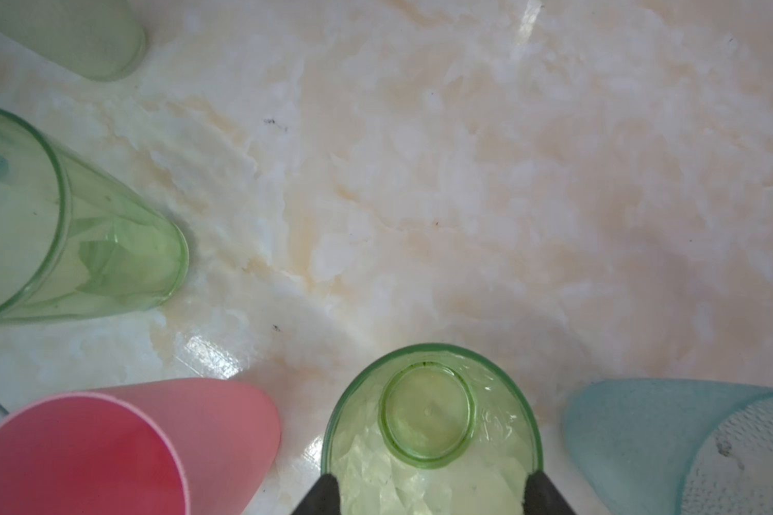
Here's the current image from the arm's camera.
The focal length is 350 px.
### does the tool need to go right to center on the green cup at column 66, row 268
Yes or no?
no

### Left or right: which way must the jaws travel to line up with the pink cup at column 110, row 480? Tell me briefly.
Should be left.

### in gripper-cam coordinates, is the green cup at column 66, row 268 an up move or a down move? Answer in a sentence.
Move up in the image.

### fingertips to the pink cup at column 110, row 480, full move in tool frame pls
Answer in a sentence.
Move 14.6 cm left, 5.6 cm down and 4.7 cm forward.

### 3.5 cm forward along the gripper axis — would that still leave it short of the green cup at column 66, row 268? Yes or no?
yes

